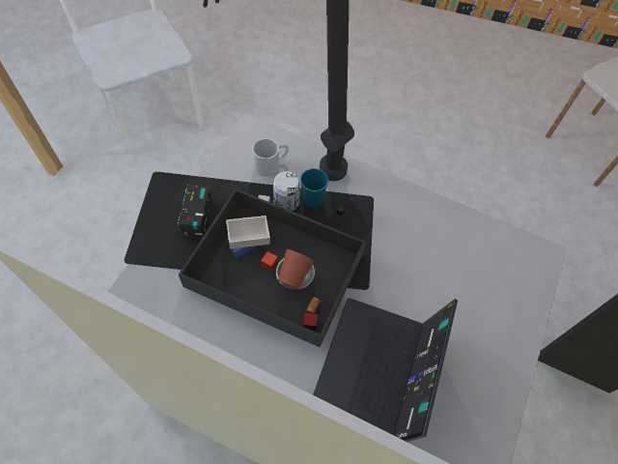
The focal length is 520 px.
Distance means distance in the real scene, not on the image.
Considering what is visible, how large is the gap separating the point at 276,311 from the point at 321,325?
0.402 feet

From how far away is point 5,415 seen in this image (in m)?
2.045

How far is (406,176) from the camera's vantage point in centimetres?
270.1

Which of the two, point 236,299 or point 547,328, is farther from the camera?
point 547,328

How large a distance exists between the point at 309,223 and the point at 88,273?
1351 millimetres

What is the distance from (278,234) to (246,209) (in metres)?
0.127

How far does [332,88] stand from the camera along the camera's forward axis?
1317 millimetres

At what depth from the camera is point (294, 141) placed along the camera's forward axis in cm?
167.7

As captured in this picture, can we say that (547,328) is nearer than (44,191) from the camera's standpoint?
Yes

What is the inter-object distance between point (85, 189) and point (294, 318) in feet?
5.439

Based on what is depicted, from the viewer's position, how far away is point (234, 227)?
1460mm

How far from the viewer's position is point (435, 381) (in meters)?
1.098

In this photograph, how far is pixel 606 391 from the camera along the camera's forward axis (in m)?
2.153

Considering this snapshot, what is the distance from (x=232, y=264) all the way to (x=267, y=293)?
0.132 m

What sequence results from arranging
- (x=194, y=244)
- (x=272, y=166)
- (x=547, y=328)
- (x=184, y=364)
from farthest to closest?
1. (x=547, y=328)
2. (x=272, y=166)
3. (x=194, y=244)
4. (x=184, y=364)

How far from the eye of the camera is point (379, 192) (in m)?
1.588

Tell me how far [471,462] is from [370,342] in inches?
14.39

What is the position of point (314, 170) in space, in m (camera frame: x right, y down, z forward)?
(0.016, -0.177, 1.495)

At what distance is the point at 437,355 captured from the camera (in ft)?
3.760

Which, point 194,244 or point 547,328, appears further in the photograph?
point 547,328

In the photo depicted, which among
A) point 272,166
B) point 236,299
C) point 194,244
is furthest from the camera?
point 272,166

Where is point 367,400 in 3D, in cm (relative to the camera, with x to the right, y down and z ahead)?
(14.3, 41.0, 125.7)

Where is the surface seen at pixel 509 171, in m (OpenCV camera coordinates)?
(1.082, -0.326, 2.746)
